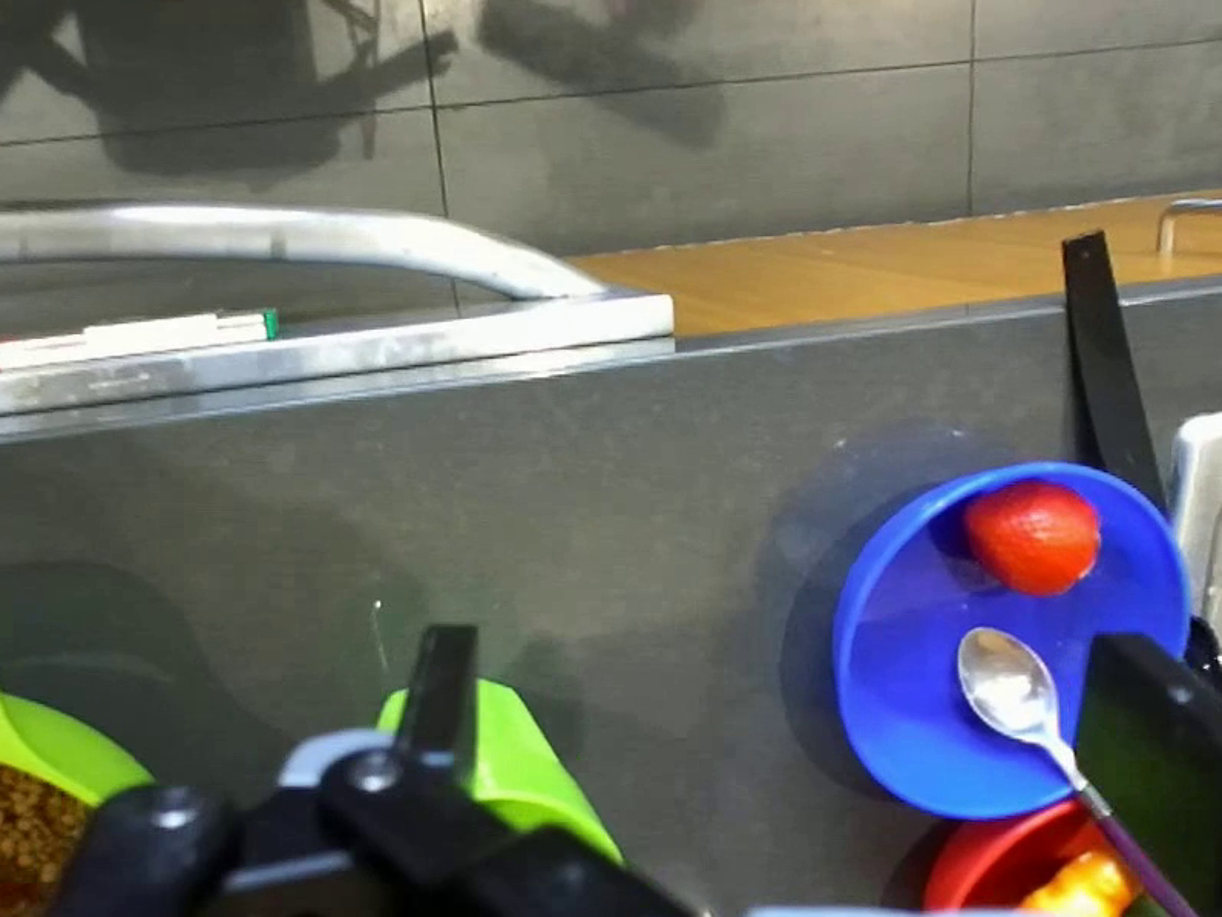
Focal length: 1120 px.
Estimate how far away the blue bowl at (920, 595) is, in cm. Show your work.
Physical size: about 13.9 cm
Edge pixels: (877, 781), (1119, 480)
Size in the image = sqrt((1119 - 877)^2 + (781 - 480)^2) = 386 px
Distance = focal length * physical size / size in the image = 1120 * 13.9 / 386 = 40.3 cm
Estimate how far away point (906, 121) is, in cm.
130.0
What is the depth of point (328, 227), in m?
0.468
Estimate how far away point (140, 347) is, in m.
0.413
